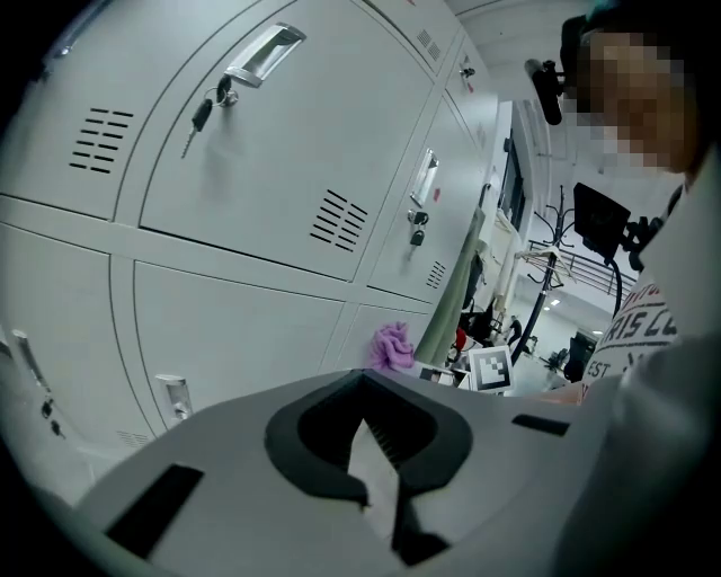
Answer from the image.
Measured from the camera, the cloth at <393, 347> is 10.1 inches away.
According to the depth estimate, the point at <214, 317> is 6.0 inches from the camera.
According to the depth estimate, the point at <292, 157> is 5.6 inches from the camera.
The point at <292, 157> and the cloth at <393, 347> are 11.1 inches apart.
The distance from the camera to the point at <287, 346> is 8.9 inches.
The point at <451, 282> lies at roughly 33.5 inches from the camera.
